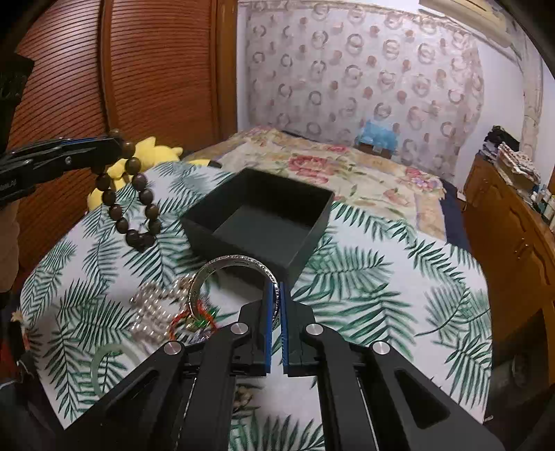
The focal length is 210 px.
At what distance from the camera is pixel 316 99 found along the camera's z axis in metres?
1.70

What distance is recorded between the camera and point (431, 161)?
148.0 centimetres

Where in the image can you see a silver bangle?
[232, 277]

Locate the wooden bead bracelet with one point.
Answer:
[129, 201]

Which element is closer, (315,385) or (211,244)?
(315,385)

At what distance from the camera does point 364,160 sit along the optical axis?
1152mm

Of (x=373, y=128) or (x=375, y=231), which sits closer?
(x=375, y=231)

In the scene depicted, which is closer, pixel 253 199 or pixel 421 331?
pixel 421 331

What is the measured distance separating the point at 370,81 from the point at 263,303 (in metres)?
2.05

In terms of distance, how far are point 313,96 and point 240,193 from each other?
191.8cm

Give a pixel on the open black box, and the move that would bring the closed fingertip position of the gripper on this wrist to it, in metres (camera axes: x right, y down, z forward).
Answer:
(257, 221), offset (-0.026, -0.053, 0.157)

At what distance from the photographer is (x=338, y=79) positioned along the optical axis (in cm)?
148.8

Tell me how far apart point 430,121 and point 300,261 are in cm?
198.5

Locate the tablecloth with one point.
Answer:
(364, 277)

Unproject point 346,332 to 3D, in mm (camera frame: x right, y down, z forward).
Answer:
(66, 92, 177)

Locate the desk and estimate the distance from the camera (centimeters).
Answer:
(382, 294), 20.6 centimeters

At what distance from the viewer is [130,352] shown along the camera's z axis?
14.9 centimetres

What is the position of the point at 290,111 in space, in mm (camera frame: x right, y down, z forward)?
(145, -1230, 1892)

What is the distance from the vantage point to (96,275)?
209 mm

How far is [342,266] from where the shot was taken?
235 millimetres

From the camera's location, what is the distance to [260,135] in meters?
1.31

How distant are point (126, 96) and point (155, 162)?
44.0 cm
